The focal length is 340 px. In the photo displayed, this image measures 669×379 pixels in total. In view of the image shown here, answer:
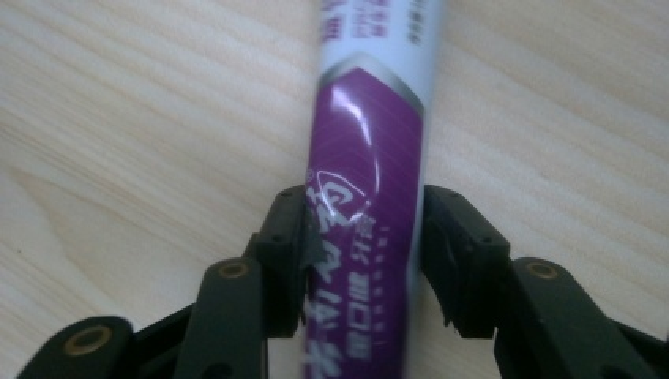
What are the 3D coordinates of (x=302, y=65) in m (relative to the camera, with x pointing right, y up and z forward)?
(-0.011, 0.043, 0.121)

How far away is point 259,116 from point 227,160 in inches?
0.76

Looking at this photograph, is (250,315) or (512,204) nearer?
(250,315)

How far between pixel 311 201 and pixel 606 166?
0.341 ft

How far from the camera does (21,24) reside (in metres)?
0.125

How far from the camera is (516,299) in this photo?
0.063 metres

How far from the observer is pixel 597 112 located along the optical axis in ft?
0.381

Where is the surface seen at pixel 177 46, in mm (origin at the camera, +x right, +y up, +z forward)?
(-56, 51, 122)

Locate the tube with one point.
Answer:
[371,119]

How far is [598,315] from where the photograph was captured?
5.6 centimetres

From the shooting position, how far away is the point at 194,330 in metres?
0.053

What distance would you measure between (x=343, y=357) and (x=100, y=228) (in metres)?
0.100

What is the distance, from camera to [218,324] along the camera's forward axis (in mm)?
54

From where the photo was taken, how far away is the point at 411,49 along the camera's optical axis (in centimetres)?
8.4

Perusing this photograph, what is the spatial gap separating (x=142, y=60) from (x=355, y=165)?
3.71 inches

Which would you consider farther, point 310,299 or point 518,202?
point 518,202

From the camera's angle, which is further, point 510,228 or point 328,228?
point 510,228

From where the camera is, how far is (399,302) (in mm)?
82
